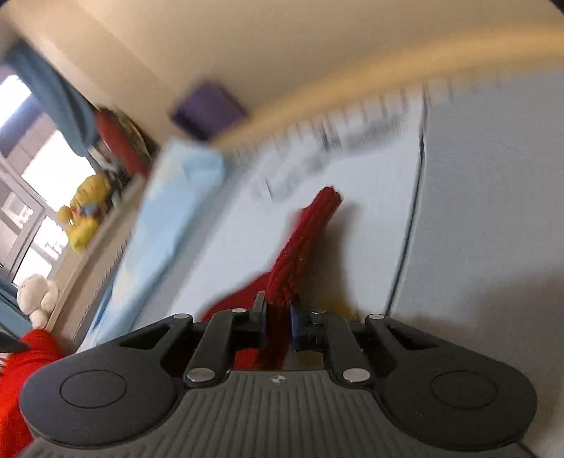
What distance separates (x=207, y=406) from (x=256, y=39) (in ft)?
3.054

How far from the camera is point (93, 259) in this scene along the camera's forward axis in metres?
0.908

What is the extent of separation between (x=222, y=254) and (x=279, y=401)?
33.3 cm

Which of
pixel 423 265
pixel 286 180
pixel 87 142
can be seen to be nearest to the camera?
pixel 423 265

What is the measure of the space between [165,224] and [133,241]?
12.7cm

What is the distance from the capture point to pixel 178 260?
0.469m

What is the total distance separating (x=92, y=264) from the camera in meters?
0.901

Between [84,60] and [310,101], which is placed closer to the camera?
[310,101]

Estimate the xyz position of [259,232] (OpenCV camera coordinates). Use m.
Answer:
(-0.024, -0.004, 0.341)

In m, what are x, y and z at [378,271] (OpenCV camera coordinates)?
(0.077, 0.028, 0.192)

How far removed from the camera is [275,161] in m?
0.443

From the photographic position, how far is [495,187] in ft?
0.498

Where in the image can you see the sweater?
(307, 240)

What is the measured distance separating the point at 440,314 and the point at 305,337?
0.348 feet

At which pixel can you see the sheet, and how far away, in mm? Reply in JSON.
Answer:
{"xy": [353, 282], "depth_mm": 202}

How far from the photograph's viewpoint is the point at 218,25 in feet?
2.218

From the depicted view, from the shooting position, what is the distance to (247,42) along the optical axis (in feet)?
2.320

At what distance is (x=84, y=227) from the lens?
36.07 inches

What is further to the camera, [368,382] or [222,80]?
[222,80]
